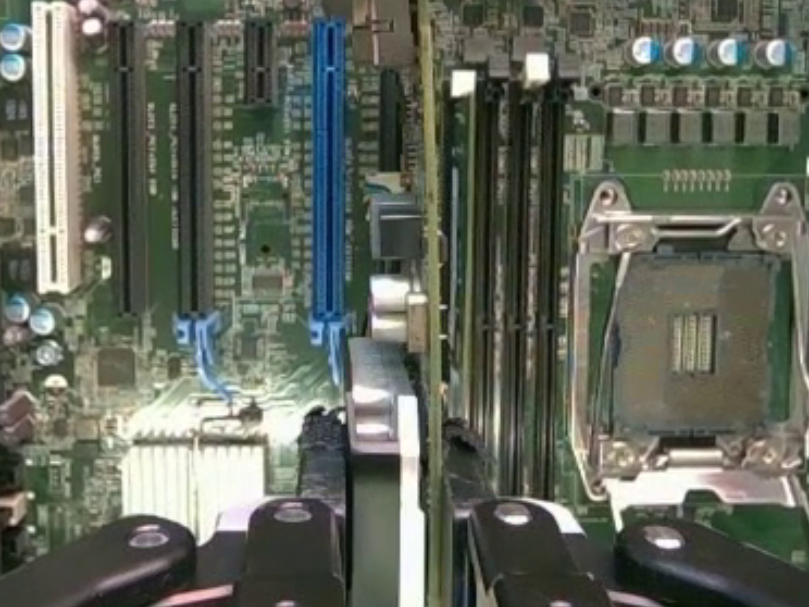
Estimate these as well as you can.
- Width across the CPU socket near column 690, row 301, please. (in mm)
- 73mm
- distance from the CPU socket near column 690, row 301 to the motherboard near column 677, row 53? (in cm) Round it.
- 8cm
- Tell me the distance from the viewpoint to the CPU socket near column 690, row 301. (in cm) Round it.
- 27cm
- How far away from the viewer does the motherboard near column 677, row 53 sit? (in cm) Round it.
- 26cm
